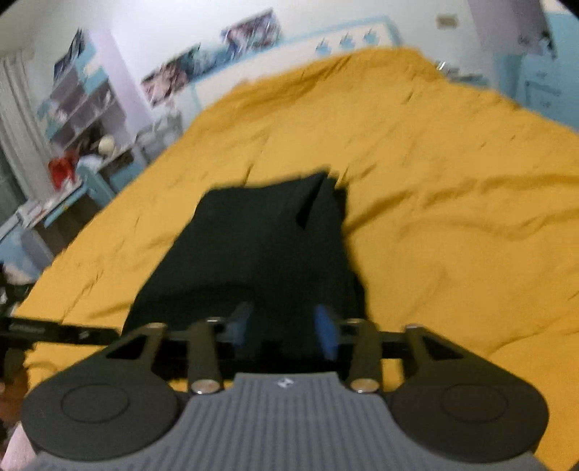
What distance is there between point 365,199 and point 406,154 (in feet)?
0.488

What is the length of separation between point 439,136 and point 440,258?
328 mm

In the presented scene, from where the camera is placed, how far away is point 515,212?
194 mm

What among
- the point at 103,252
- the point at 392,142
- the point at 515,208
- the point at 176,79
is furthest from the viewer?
the point at 176,79

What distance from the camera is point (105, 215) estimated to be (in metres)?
0.895

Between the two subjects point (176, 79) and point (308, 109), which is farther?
point (176, 79)

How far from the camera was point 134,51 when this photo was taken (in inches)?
66.40

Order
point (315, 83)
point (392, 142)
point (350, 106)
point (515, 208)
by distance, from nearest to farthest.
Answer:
1. point (515, 208)
2. point (392, 142)
3. point (350, 106)
4. point (315, 83)

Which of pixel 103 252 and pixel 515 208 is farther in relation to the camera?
pixel 103 252

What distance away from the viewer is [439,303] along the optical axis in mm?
167

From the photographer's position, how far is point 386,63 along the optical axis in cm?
124.2

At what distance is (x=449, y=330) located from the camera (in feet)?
0.481

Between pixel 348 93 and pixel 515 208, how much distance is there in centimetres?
122.1

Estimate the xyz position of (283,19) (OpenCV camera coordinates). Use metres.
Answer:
(-0.046, -1.645, 1.446)

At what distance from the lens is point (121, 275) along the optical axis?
44.0 centimetres

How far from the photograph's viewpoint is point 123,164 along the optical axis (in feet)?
6.464

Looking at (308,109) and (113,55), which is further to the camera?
(113,55)

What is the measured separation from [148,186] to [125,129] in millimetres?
1589

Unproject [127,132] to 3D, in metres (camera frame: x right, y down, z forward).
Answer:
(-1.492, -1.055, 2.003)

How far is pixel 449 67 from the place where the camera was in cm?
116.7

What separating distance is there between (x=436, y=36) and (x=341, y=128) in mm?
1533

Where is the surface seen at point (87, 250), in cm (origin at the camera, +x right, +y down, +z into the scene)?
(-61.7, 1.1, 65.9)

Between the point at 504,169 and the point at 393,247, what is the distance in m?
0.198
